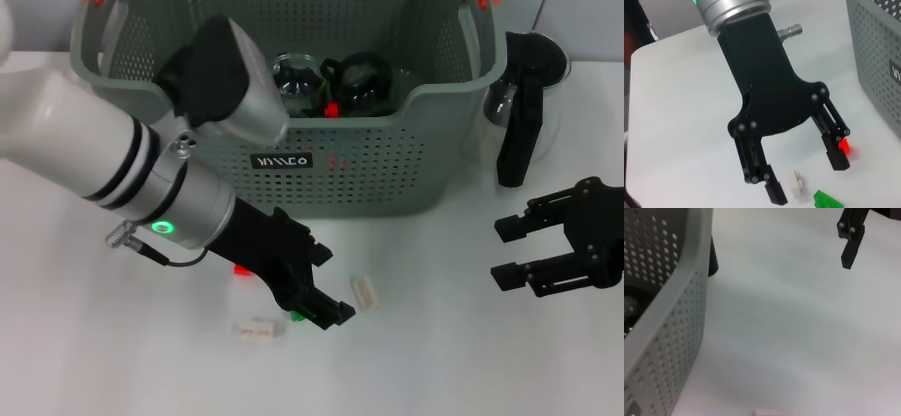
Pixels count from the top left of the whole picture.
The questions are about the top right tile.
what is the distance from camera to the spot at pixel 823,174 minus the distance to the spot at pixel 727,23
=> 5.0 inches
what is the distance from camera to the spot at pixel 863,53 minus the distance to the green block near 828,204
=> 2.5 inches
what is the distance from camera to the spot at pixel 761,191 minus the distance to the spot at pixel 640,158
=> -4.1 inches
